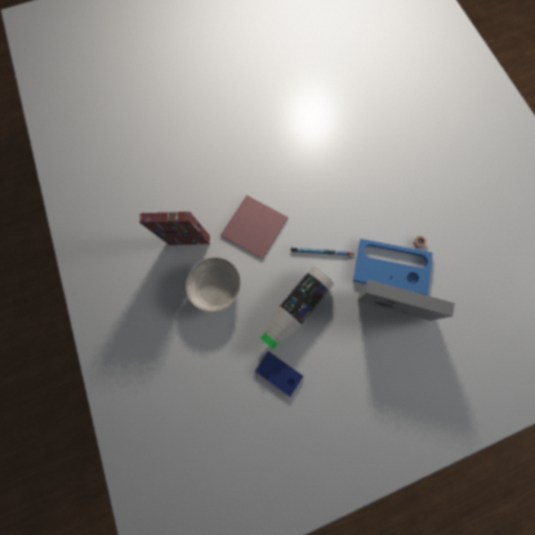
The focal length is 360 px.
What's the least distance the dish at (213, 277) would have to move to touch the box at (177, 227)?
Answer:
Approximately 0.04 m.
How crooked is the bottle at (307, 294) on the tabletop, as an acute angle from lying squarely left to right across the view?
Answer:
Approximately 49 deg.
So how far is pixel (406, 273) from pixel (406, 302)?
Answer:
Approximately 0.10 m.
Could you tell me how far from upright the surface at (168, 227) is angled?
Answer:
Approximately 1 deg.
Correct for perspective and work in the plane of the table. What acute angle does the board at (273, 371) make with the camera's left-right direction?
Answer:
Approximately 35 deg.
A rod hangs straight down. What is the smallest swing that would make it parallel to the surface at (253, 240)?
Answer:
Approximately 90 deg.
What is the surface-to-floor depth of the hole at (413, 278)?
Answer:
Approximately 0.01 m.
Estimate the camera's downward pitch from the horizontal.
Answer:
Approximately 77 deg.
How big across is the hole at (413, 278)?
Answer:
Approximately 0.02 m.
